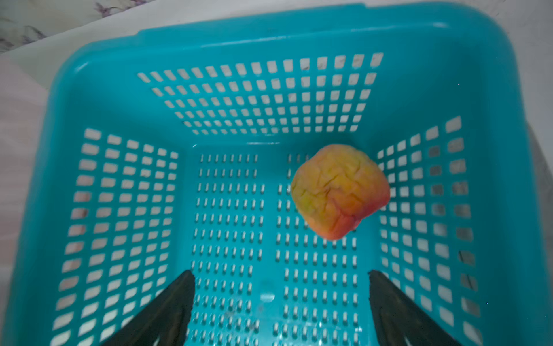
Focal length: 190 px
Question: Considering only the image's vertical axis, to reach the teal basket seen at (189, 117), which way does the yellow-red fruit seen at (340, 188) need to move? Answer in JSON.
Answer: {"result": "up"}

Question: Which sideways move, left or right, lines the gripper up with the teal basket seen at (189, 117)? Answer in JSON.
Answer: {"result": "left"}

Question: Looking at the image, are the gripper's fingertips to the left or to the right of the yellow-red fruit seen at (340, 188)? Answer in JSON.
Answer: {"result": "left"}

